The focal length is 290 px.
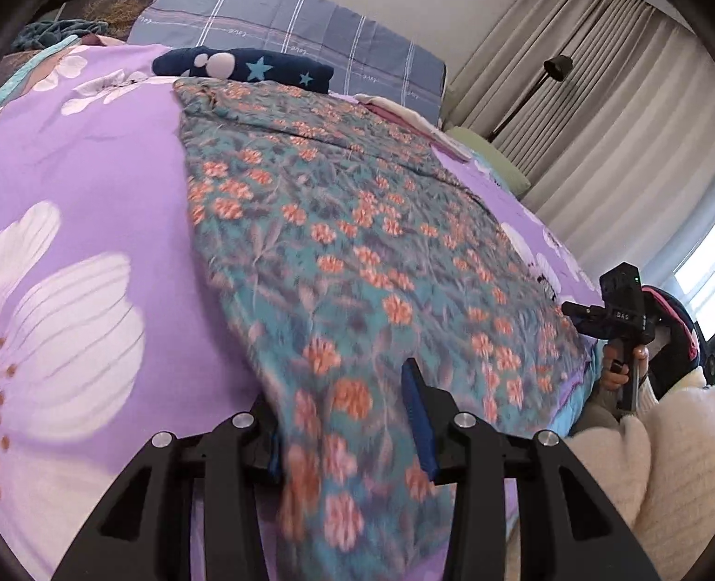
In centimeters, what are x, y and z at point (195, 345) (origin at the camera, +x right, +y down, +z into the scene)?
(-6.3, 2.1, 9.7)

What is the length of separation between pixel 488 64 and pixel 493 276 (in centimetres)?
189.2

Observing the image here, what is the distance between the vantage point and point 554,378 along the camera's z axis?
20.0 cm

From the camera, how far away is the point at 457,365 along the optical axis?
0.494 ft

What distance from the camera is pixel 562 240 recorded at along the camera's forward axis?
114.5 cm

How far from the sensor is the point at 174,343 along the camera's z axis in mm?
93

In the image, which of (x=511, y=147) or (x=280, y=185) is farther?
(x=511, y=147)

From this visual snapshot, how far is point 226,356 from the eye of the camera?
0.10 metres

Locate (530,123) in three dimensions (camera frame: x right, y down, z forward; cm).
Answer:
(93.2, -90.8, 114.8)

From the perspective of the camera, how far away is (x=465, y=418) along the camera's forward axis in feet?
0.25

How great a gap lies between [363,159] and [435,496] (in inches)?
12.20

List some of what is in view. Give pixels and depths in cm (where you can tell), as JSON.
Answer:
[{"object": "plaid pillow", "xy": [313, 34]}, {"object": "floor lamp", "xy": [555, 67]}, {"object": "dark blue star-patterned garment", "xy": [244, 71], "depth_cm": 39.7}, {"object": "purple flowered bedsheet", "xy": [90, 178]}]

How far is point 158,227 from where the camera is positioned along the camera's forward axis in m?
0.12

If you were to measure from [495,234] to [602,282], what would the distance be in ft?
0.74

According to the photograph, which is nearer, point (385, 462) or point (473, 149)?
point (385, 462)

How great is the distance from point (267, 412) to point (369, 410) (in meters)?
0.04

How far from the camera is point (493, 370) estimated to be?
163mm

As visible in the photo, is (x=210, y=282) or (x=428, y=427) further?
(x=210, y=282)
